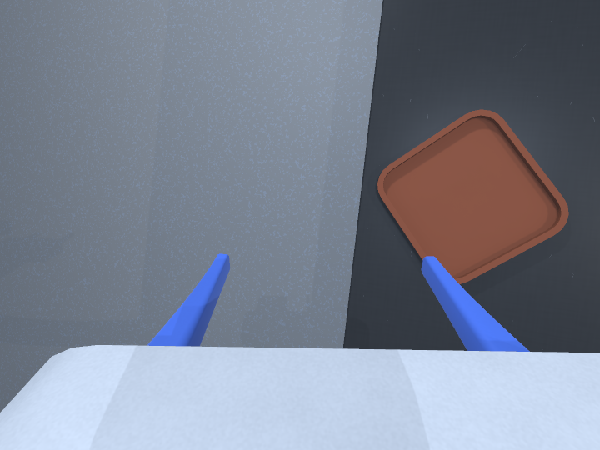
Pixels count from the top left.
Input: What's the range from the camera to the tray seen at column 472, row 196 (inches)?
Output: Maybe 14.8 in.
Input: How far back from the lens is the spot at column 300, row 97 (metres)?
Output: It's about 1.390 m away.
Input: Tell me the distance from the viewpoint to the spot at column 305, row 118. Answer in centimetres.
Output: Approximately 138.4 cm.
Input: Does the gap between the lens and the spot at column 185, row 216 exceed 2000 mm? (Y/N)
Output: N
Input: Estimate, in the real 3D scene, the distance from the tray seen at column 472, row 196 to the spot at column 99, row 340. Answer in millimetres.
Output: Estimated: 1913 mm.
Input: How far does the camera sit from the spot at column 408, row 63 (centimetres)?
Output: Looks like 39.6 cm.
